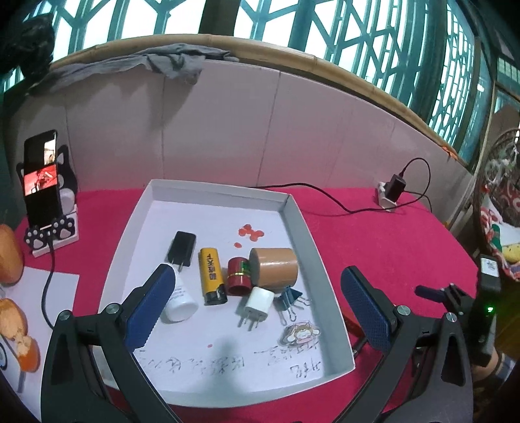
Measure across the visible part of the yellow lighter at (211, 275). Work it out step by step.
Physical size ≈ 2.7 cm
Endpoints: (200, 278), (222, 274)
Size in the image = √((222 - 200)² + (278 - 274)²) = 22 px
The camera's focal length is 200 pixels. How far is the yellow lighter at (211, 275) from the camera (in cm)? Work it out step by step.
Distance = focal length · physical size / size in the image = 200 · 2.7 / 22 = 24.5 cm
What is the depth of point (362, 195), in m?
0.51
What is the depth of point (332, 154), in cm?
44.1
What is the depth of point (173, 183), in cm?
31.2
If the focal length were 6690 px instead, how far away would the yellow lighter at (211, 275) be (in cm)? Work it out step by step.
Distance = focal length · physical size / size in the image = 6690 · 2.7 / 22 = 821.0 cm
